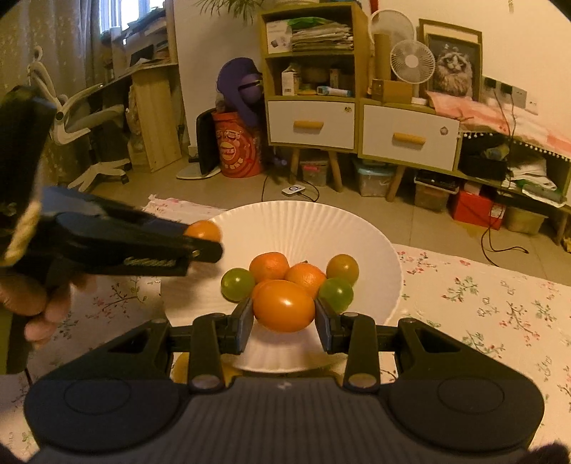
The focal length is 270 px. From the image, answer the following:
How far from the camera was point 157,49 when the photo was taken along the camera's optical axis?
135.3cm

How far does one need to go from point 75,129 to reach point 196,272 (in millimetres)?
1648

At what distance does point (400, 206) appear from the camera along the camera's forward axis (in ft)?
3.291

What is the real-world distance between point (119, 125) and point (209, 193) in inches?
41.50

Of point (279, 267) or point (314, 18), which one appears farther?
point (314, 18)

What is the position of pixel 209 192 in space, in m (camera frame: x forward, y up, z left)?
(1.219, 0.237, 0.352)

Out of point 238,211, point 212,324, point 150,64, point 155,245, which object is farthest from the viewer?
point 150,64

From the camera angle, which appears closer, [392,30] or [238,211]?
[238,211]

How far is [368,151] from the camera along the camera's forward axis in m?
0.938

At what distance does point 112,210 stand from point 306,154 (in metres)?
1.031

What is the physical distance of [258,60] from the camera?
1099mm

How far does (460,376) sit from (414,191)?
1136 mm

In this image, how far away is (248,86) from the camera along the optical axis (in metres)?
1.022

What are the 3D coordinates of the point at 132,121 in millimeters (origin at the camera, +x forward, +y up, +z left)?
(1355, 763, 949)

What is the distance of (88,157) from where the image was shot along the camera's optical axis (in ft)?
4.720

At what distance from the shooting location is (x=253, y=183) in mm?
1247

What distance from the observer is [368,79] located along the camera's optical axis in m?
0.848

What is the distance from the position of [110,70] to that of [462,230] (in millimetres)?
2708

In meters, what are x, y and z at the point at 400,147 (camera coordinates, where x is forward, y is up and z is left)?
(0.867, 0.348, -0.433)

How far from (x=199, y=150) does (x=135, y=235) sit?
1.224 metres

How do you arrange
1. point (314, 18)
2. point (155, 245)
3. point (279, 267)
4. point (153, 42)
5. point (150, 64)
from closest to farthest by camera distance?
point (155, 245)
point (279, 267)
point (314, 18)
point (150, 64)
point (153, 42)

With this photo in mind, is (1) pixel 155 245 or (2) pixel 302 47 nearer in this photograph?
(1) pixel 155 245

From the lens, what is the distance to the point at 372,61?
2.719ft
